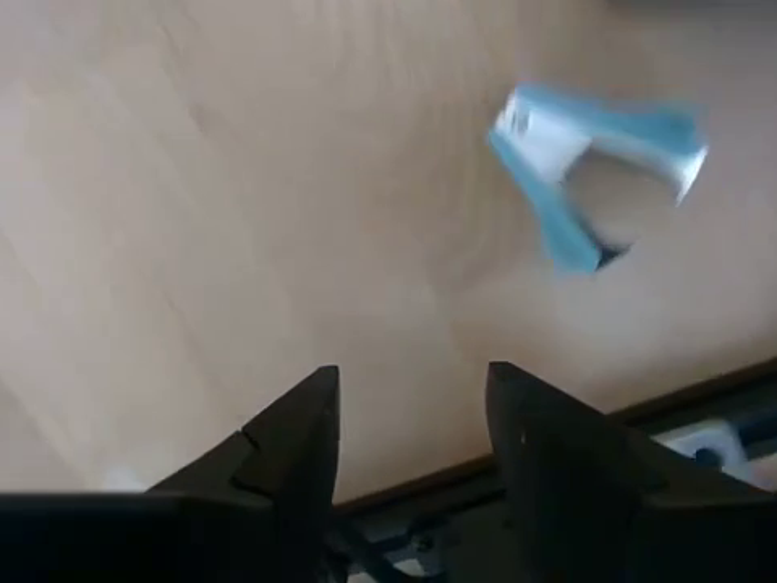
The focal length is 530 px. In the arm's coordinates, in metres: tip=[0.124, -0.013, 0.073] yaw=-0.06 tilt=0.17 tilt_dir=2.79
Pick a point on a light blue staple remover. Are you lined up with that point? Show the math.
Light blue staple remover: at (551, 123)
Where the gripper would land: (430, 280)
Offset right in the picture ≈ 0.034 m
Offset up in the picture ≈ 0.052 m
Picture right, in the arm's axes = (cos(yaw), sin(yaw)) = (cos(-0.06), sin(-0.06)) = (0.998, -0.060)
Picture up, in the arm's axes = (-sin(yaw), cos(yaw)) = (0.060, 0.998)
Move = offset right · picture right + offset up · picture up = 0.034 · (0.998, -0.060) + 0.052 · (0.060, 0.998) = (0.037, 0.050) m
Target = tip + move = (0.124, -0.013) + (0.037, 0.050) = (0.161, 0.037) m
Distance to move = √(0.037² + 0.050²) = 0.062 m
Lined up (within 0.02 m)? 0.062 ≥ 0.02, so no
